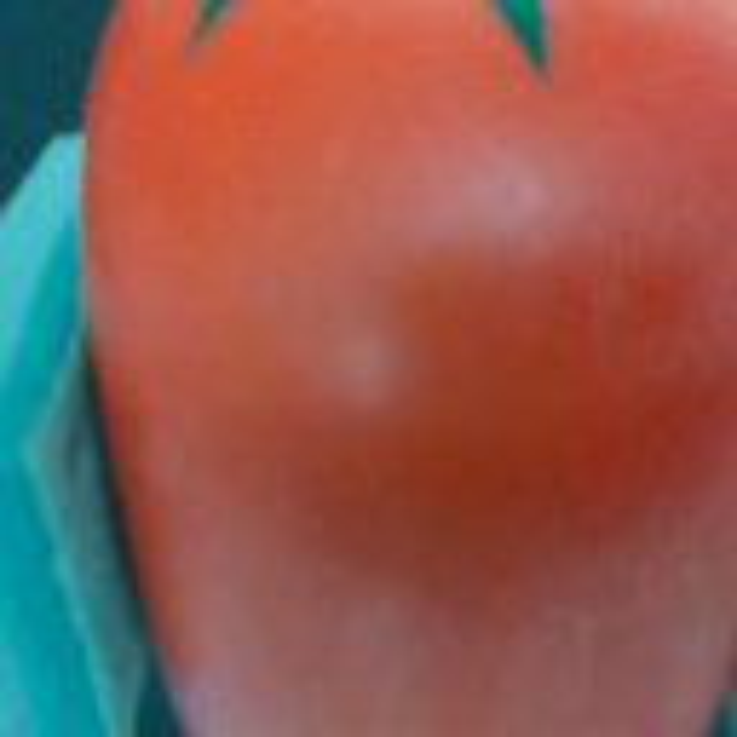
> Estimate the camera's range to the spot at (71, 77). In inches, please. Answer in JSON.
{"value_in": 6.1}
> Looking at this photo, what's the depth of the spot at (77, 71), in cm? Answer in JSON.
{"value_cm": 15.4}
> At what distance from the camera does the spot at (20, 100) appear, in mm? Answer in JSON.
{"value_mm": 154}
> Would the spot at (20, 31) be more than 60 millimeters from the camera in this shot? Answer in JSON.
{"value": true}
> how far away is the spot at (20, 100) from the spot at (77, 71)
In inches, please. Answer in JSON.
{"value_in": 0.5}
